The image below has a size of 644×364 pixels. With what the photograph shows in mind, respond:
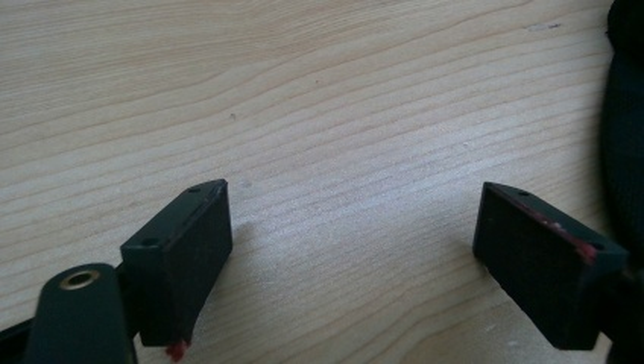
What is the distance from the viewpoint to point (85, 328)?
5.6 centimetres

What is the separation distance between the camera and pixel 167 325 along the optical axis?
8.6cm

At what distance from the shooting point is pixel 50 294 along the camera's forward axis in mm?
63

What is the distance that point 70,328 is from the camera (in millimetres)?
56

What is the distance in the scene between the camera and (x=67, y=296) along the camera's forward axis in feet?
0.205
